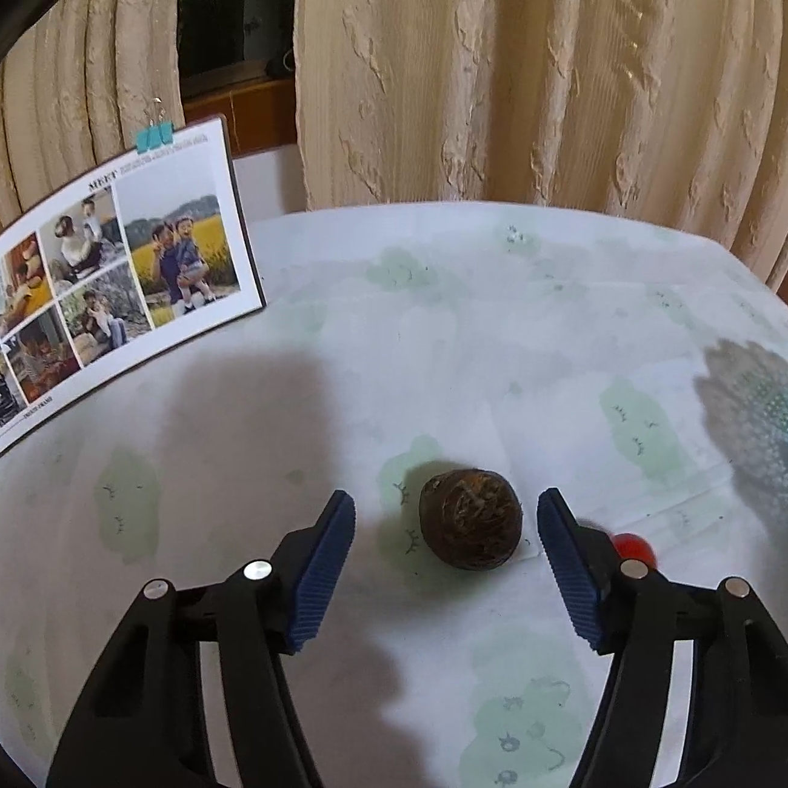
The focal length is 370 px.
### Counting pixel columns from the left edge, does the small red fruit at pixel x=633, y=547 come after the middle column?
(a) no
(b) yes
b

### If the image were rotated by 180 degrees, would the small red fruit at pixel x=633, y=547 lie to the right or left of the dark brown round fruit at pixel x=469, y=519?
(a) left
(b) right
a

